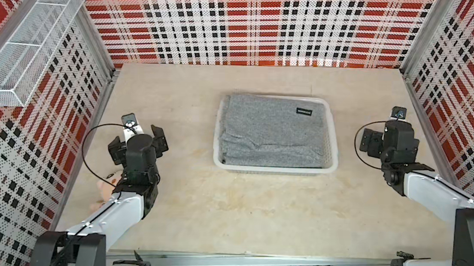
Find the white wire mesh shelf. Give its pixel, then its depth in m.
(12, 78), 0.701 m
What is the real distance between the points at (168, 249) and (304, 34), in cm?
84.6
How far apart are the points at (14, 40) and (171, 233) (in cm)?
61.7
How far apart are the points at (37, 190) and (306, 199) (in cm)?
74.6
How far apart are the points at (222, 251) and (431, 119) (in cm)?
86.0
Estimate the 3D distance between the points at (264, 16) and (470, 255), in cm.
88.7
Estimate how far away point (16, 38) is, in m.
0.73
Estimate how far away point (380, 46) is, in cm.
121.1
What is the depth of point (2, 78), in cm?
69.0
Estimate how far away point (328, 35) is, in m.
1.18
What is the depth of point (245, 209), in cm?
88.9
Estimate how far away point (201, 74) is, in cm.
121.7
